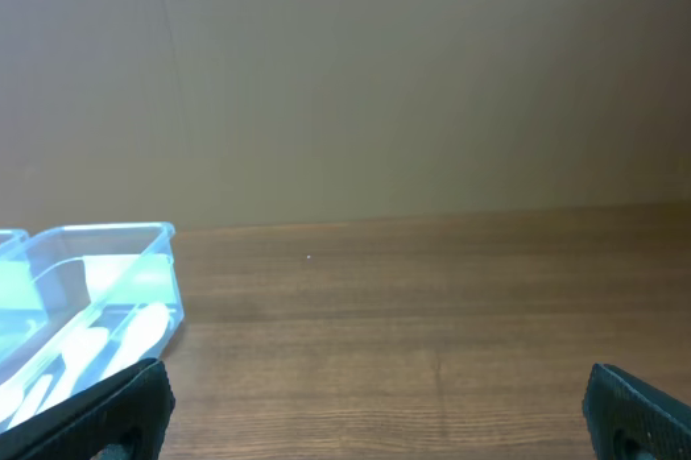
Give the lateral move that would center the gripper on the white spoon at 148,326. Give it in mm. Tell me briefly. Answer: Just about 216 millimetres to the left.
Distance of the white spoon at 148,326 from the lens? Give it in mm. Answer in a sentence. Answer: It's roughly 399 millimetres from the lens.
